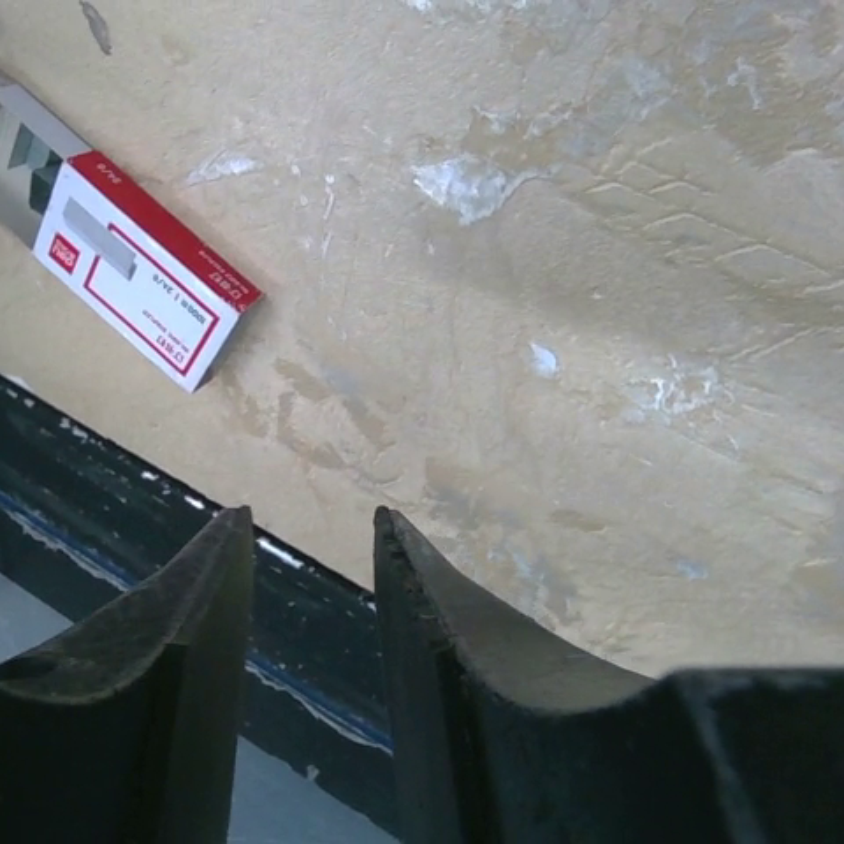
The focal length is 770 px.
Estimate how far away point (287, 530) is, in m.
0.269
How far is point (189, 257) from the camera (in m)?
0.218
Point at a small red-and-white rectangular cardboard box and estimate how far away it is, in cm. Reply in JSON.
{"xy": [164, 291], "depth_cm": 22.2}
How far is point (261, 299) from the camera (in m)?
0.226
